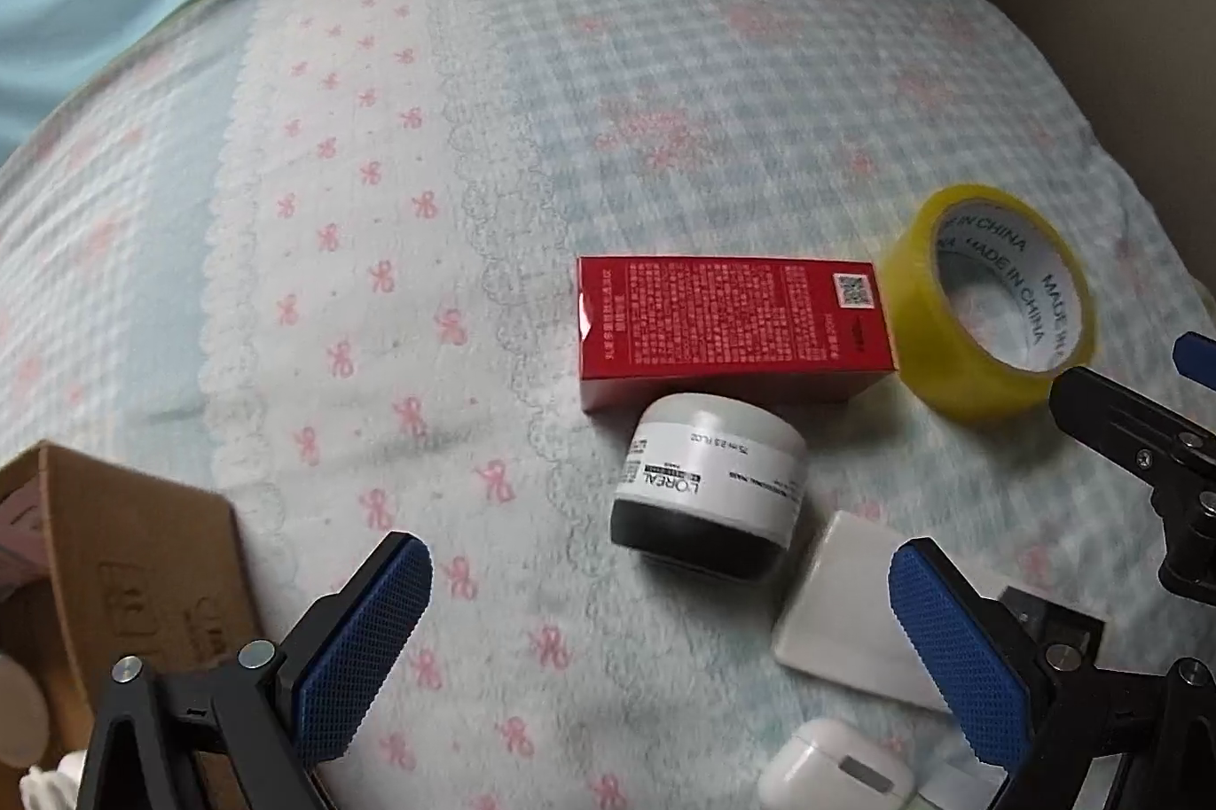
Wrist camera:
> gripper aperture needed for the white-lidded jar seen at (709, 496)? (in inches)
Approx. 2.1in.
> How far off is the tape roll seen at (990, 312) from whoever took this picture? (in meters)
Approx. 0.225m.
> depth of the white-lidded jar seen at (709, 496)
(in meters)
Approx. 0.152m.
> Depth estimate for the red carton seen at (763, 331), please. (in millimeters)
Approx. 170mm.
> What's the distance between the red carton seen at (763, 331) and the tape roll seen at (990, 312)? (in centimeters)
Approx. 13.7cm.
